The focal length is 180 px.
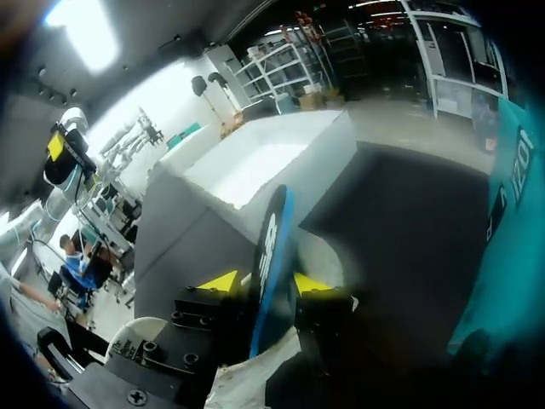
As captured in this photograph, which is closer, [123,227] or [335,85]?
[335,85]

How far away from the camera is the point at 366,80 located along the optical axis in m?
2.861

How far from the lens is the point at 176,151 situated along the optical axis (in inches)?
30.99

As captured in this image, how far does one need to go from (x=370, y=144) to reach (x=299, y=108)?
353.2 centimetres

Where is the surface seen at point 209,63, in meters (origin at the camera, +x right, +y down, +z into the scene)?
(-1.484, -3.625, 3.367)

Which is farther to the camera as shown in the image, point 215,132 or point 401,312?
point 215,132

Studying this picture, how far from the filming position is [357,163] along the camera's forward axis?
1.059ft

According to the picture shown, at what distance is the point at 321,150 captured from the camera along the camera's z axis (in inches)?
10.72

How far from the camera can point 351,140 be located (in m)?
0.323

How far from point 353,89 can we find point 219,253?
422.6cm

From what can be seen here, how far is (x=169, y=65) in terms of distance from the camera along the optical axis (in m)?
2.845

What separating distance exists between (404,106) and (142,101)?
200.10 inches

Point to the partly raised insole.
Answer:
(271, 229)

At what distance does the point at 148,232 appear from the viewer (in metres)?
0.608

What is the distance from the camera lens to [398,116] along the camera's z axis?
5.485ft

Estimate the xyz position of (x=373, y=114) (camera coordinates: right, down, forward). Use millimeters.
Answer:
(1488, -1269, 1963)

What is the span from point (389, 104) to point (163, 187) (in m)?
3.098

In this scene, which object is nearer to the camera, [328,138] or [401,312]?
[401,312]
